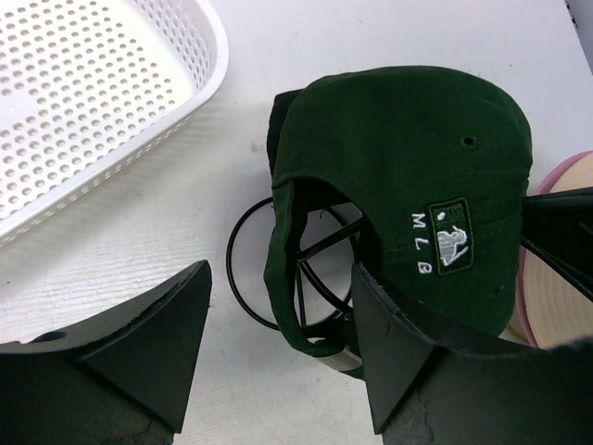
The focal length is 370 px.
Operator: I need to know which of the surface at <321, 231> and the surface at <170, 284> is farther from the camera.
Robot: The surface at <321, 231>.
Operator: Let me know how far beyond the surface at <505, 189> the surface at <79, 22> sits along the viewing direction. In millimetres, please.
Robot: I'd say 210 millimeters.
Operator: Depth of the surface at <378, 394> from the viewer? In millimetres, please.
Robot: Roughly 102 millimeters from the viewpoint.
Operator: how far away is the surface at <66, 83> from the camera in this shot
In millimetres, please.
Robot: About 343 millimeters.
